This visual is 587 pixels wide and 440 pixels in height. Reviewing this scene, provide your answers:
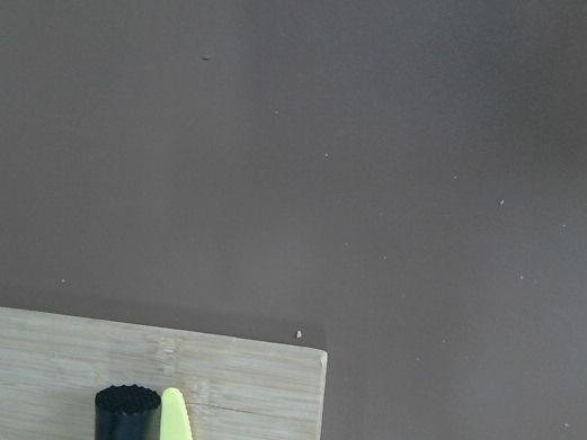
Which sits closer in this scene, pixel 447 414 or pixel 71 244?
pixel 447 414

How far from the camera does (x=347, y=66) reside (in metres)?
0.277

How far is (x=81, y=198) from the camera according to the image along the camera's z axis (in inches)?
11.89

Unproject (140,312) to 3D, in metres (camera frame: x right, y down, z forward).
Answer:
(-0.088, 0.053, 0.298)

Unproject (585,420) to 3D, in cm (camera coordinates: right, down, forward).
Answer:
(14.8, 10.2, 26.4)

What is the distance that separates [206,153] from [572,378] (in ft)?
0.739

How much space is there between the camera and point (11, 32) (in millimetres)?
306

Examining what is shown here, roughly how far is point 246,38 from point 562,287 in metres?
0.211

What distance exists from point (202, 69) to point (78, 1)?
85 mm

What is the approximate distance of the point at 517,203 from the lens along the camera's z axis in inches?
10.47

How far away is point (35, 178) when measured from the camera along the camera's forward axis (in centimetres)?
30.6

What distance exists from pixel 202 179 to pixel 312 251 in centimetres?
7.4

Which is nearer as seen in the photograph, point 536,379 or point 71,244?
point 536,379

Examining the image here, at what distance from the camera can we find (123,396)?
0.267 m

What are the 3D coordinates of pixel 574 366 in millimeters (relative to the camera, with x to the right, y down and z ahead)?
(142, 74, 264)

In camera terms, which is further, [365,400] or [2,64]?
[2,64]

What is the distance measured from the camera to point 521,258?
0.875ft

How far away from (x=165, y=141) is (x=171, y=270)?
7.3 cm

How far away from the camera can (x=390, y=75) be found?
0.274 meters

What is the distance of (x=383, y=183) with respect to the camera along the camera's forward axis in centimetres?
27.6

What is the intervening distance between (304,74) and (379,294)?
0.124 metres
